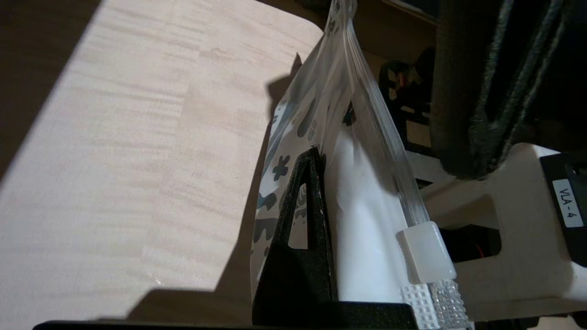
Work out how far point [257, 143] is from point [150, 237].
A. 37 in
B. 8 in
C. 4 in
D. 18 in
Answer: C
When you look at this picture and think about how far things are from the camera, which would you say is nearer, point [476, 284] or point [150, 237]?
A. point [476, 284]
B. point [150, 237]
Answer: B
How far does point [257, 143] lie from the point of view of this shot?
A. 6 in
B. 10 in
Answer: B
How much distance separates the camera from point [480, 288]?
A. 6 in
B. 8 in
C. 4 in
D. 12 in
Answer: D
